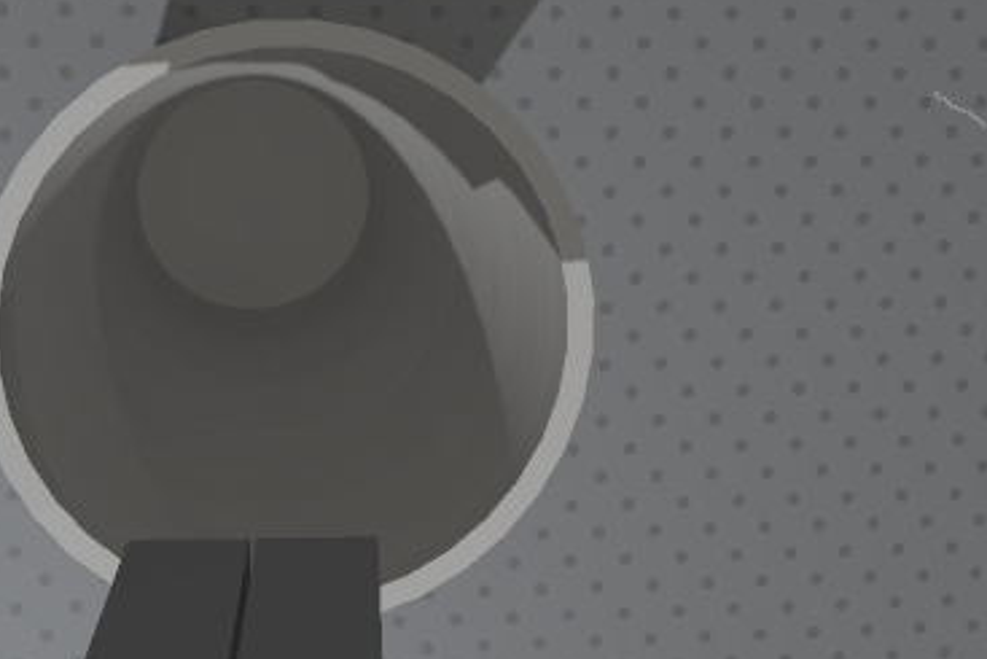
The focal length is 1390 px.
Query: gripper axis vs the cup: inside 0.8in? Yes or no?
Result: Yes.
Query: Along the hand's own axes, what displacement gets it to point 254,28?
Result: 0.1in left, 2.1in up and 1.4in forward, gripper frame.
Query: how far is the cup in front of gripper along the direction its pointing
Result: It's 5.4in.
